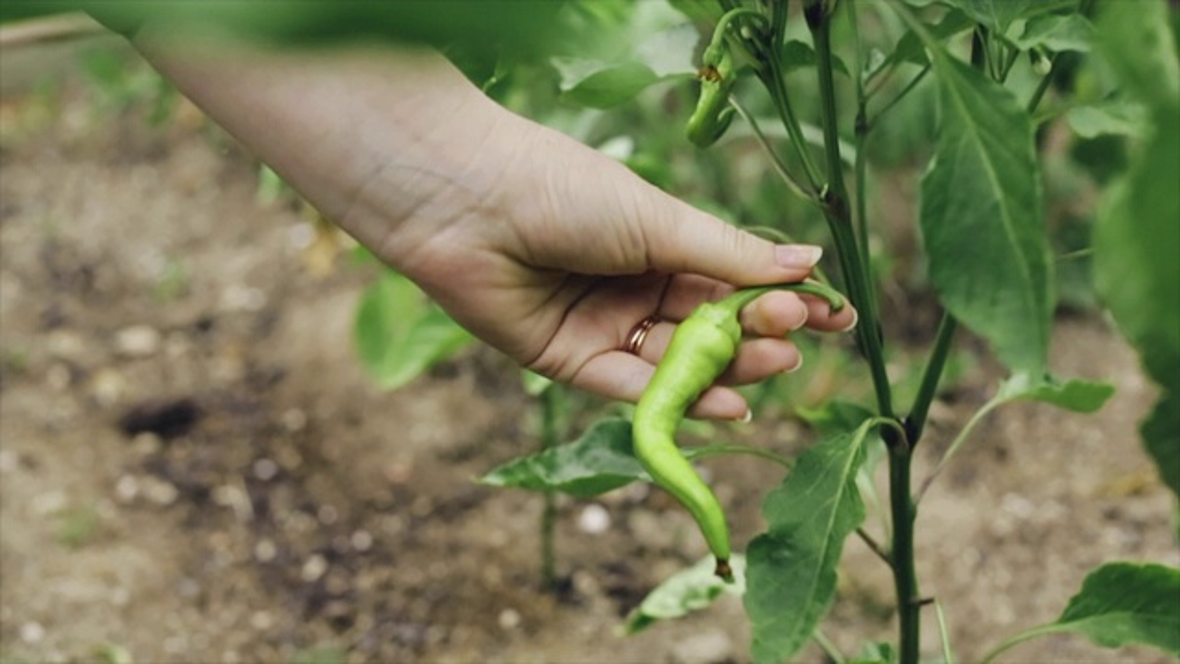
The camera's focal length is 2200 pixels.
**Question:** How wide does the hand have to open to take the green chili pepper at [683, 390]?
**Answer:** approx. 1.8cm

